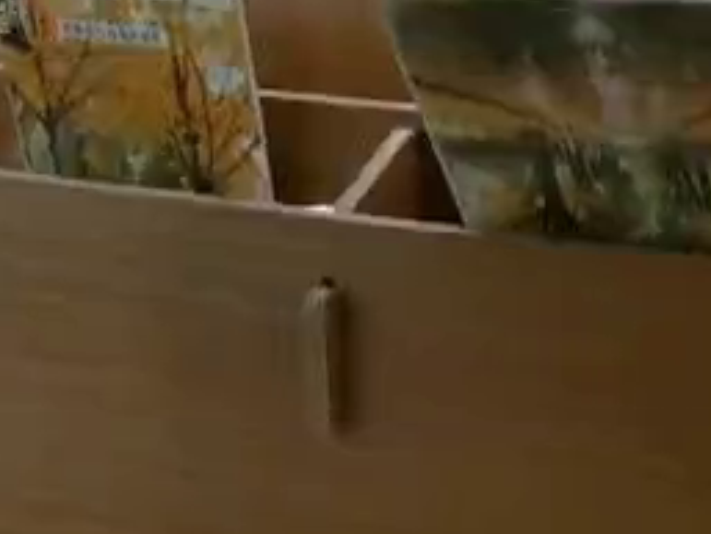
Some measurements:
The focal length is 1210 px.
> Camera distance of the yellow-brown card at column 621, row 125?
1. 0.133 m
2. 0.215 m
1.
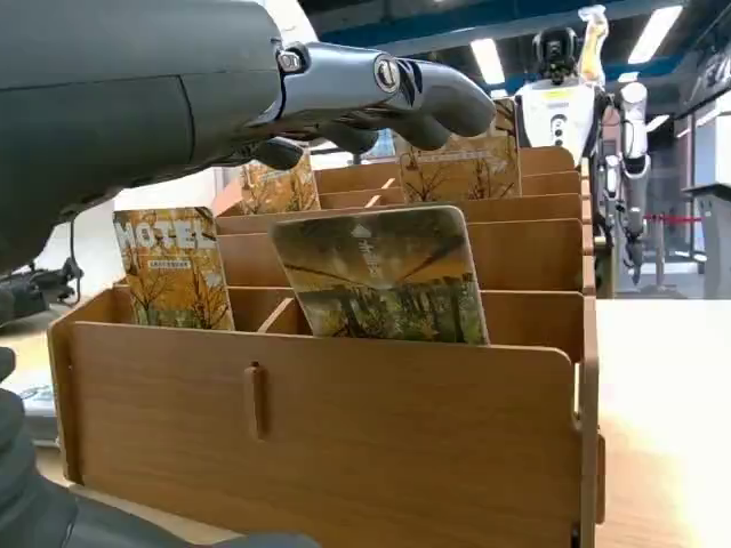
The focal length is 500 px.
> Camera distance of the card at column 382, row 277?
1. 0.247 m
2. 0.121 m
2.
